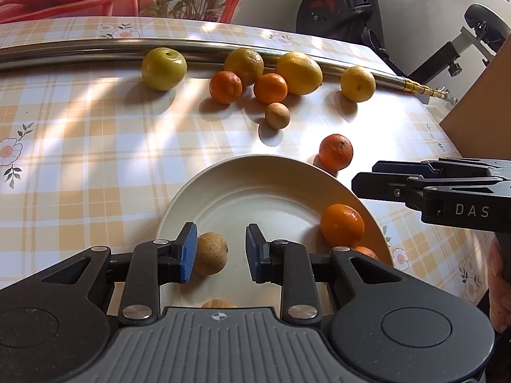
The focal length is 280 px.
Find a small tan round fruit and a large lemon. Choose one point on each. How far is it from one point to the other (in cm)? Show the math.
Small tan round fruit: pixel (211, 252), depth ≈ 16.8 cm
Large lemon: pixel (303, 75), depth ≈ 31.7 cm
Gap across the image ≈ 19.2 cm
Depth gap = 31.7 - 16.8 = 14.9 cm
Straight-line distance = sqrt(gap across the image^2 + depth gap^2) = sqrt(19.2^2 + 14.9^2) = 24.3 cm
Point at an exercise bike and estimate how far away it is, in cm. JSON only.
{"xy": [340, 9], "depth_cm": 106.6}
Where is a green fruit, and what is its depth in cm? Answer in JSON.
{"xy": [163, 65], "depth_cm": 25.8}
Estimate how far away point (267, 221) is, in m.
0.220
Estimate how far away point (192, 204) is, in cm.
19.7
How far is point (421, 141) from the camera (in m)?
0.388
